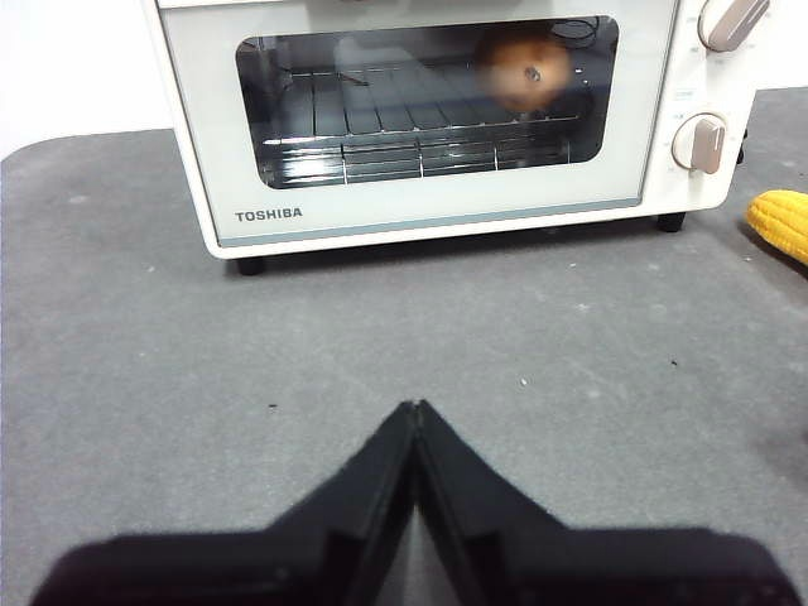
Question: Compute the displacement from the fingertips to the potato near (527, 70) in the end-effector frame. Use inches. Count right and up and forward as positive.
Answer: 2.6, 3.2, 10.5

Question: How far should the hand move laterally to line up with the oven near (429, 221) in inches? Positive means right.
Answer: 0.4

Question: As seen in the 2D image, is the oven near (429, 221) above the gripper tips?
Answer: yes

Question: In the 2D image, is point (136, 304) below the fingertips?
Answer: no

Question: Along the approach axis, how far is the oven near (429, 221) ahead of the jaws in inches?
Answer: 10.9

